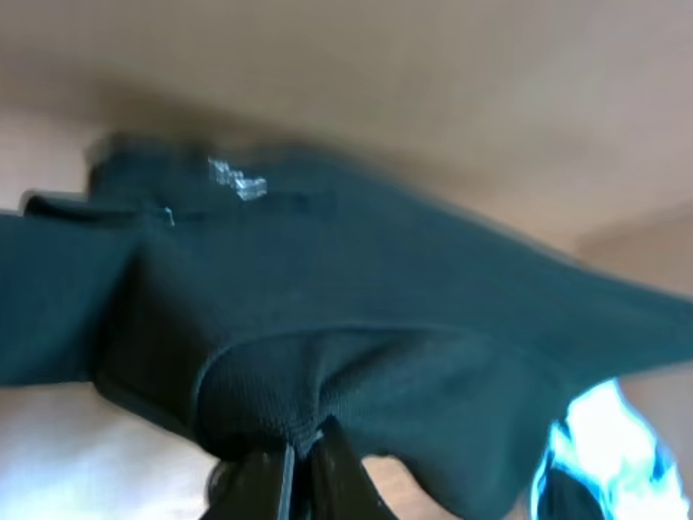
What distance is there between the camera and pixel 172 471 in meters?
0.439

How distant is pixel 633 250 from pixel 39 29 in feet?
3.490

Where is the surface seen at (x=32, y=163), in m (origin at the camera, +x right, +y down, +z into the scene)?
(-0.315, -0.097, 0.442)

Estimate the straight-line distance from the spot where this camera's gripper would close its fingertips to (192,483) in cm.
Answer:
42.3

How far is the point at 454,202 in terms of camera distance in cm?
72.0

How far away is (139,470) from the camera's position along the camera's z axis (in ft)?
1.383

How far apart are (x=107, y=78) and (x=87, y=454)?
1.073 feet

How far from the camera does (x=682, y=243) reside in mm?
935

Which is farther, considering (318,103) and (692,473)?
(692,473)

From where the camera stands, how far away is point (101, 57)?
0.345 m

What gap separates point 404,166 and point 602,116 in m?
0.216

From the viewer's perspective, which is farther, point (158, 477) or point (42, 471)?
point (158, 477)

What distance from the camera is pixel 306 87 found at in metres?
0.415

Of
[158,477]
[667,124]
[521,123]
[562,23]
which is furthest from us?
[667,124]

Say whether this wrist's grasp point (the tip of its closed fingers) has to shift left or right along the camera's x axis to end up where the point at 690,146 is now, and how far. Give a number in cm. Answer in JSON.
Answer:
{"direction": "right", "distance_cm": 44.3}

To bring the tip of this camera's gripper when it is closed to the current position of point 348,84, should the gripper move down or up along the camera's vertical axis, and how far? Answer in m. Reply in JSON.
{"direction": "up", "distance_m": 0.190}

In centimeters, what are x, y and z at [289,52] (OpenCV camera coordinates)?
(-4.6, -16.5, 37.0)

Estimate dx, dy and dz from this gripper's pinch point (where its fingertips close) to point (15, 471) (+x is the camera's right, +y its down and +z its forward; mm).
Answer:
(-264, 142, 267)

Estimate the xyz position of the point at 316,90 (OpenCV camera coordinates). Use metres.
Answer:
(-0.027, -0.152, 0.419)

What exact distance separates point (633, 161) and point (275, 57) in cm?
51.7

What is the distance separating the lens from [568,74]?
1.474 ft

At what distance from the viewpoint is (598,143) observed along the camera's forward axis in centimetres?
59.2

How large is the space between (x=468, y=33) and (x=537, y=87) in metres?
0.120

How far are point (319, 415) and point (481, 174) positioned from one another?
1.940ft

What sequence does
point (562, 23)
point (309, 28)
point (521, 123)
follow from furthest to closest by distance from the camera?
point (521, 123)
point (562, 23)
point (309, 28)

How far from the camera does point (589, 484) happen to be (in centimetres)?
81.1
